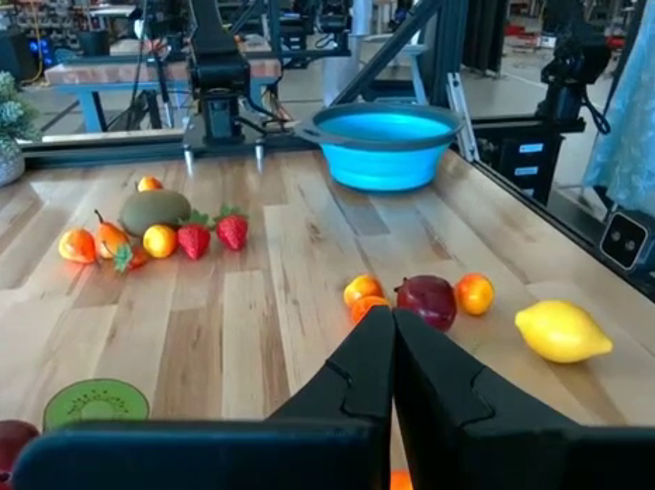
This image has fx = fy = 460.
1. Would tapping the orange fruit seen at <475, 292> from the left move it closer to the middle of the image?
No.
2. Would the centre of the photo get closer to the orange fruit seen at <475, 292> if the orange fruit seen at <475, 292> were nudged slightly leftward?
Yes.
